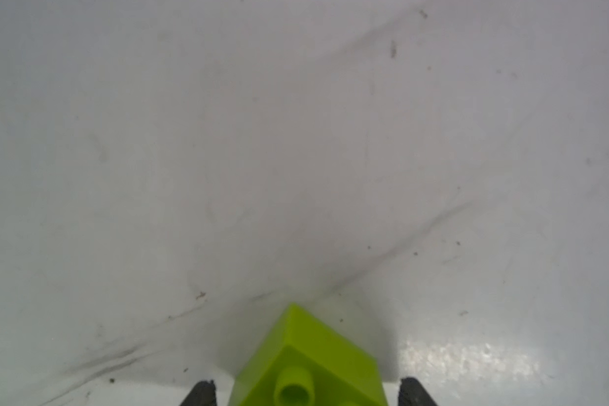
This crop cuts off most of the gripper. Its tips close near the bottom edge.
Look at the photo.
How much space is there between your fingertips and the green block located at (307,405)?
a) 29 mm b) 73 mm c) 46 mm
a) 29 mm
